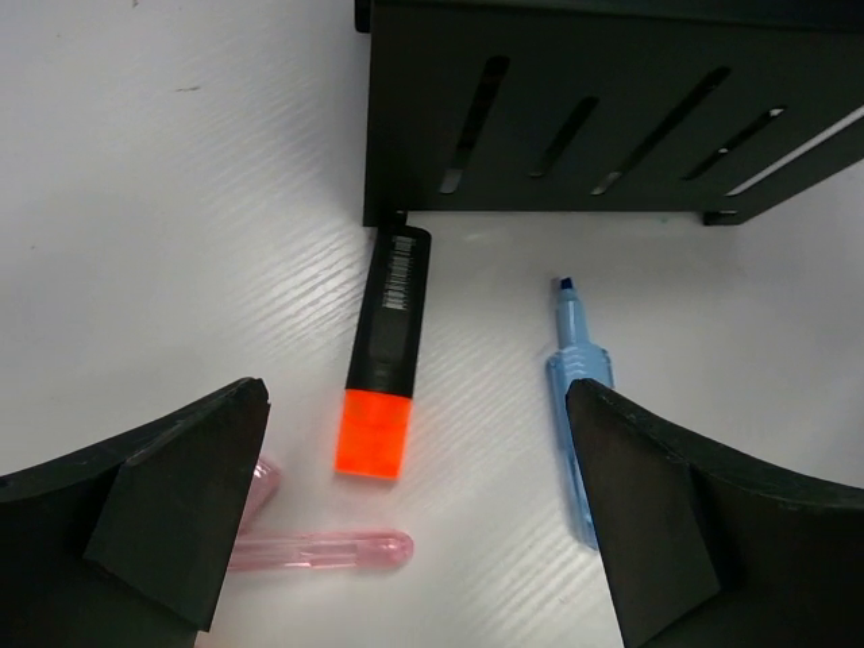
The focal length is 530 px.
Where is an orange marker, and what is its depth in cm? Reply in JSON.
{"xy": [380, 388], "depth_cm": 20.5}
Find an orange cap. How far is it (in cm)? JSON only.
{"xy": [373, 431], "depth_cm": 20.4}
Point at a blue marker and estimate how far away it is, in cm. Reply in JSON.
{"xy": [581, 358], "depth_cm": 22.8}
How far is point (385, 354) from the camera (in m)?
0.208
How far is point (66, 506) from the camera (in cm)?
7.1
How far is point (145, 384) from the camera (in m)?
0.207
